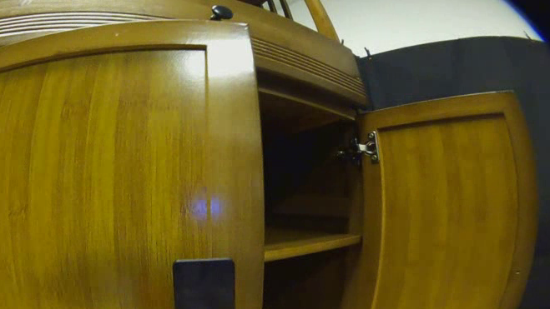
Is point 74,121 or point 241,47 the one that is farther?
point 241,47

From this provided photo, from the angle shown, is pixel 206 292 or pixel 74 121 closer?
pixel 206 292

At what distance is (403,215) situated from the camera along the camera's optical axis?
34.1 centimetres

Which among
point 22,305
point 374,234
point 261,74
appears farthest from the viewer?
point 374,234

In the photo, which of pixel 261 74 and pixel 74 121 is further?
pixel 261 74

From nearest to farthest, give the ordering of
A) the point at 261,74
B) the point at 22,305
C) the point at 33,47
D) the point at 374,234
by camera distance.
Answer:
the point at 22,305 → the point at 33,47 → the point at 261,74 → the point at 374,234

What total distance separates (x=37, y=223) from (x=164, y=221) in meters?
0.086

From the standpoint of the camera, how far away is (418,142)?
341 millimetres

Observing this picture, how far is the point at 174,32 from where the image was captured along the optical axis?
0.609 ft

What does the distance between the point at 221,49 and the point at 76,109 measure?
11.5 cm

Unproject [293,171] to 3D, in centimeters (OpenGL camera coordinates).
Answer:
(3.7, -3.9, -54.0)

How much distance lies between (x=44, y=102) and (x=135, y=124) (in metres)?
0.073

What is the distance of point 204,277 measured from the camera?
4.40 inches

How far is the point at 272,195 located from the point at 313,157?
0.149 m

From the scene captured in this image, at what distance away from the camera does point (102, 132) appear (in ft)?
0.481

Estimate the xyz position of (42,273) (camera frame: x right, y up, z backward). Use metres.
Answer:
(-0.143, -0.079, -0.102)

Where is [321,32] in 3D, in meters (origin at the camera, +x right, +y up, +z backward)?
(0.113, 0.290, -0.497)

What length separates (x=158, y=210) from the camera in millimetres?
148

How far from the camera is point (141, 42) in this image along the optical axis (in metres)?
0.173

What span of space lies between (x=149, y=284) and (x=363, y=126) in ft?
1.282

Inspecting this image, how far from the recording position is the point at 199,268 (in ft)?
0.369

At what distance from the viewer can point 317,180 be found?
0.484 meters

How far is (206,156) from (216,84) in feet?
0.197
